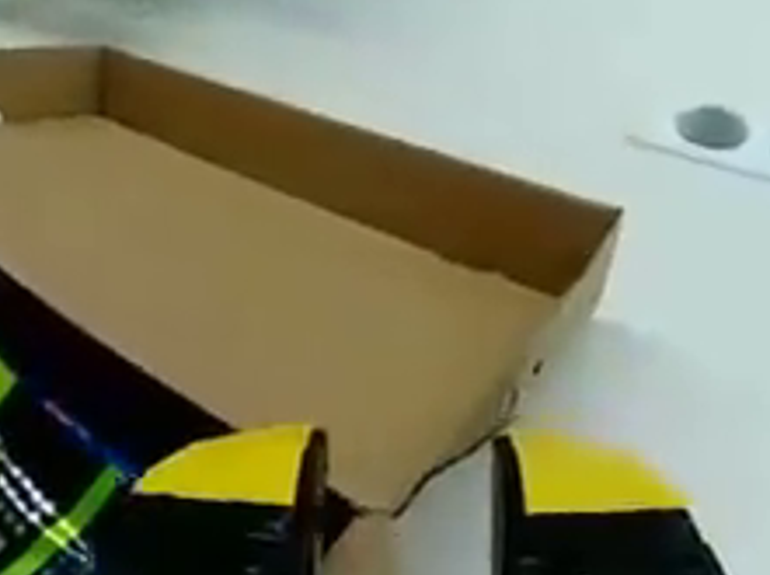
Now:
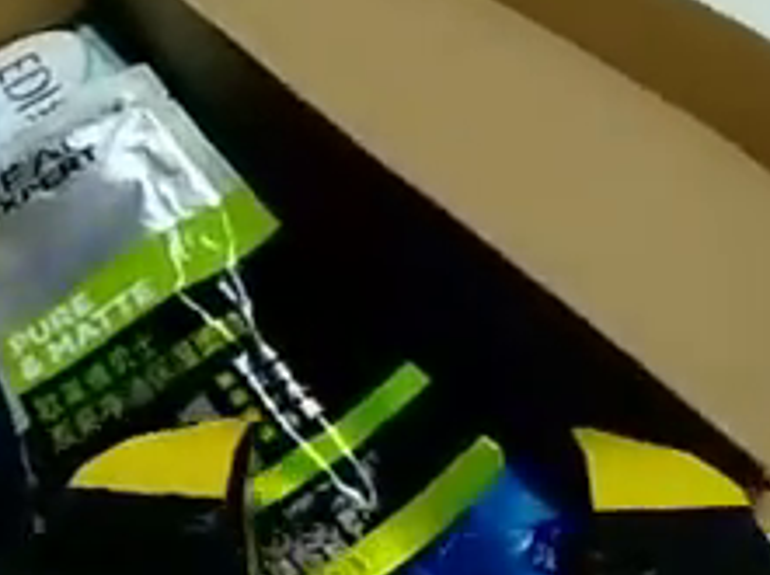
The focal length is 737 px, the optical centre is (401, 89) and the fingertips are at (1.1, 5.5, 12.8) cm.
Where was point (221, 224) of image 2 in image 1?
out of view
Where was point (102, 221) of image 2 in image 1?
out of view
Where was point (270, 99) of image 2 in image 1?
[2, 287]
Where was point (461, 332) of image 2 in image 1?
[149, 435]
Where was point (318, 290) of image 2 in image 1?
[48, 421]
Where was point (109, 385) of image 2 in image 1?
out of view
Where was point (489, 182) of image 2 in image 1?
[175, 321]
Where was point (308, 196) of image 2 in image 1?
[35, 355]
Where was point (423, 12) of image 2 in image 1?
[143, 185]
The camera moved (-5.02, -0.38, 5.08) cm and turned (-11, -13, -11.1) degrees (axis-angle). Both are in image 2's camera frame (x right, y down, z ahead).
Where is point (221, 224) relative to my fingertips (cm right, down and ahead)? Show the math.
Same point in image 1: out of view, so can't triangulate
Depth by eye ≈ 16.9 cm
Right of the camera ≈ -4.3 cm
Down from the camera ≈ 3.2 cm
From the fingertips = (right, down, depth) - fingertips = (-4.3, 3.2, 16.9) - (1.1, 5.5, 12.8) = (-5.4, -2.3, 4.1) cm
Is that point where the fingertips would close? no
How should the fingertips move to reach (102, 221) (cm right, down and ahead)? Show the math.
Same point in image 1: out of view, so can't triangulate
Depth by eye ≈ 17.0 cm
Right of the camera ≈ -7.4 cm
Down from the camera ≈ 3.3 cm
From the fingertips = (right, down, depth) - fingertips = (-7.4, 3.3, 17.0) - (1.1, 5.5, 12.8) = (-8.5, -2.2, 4.2) cm
Is that point where the fingertips would close? no
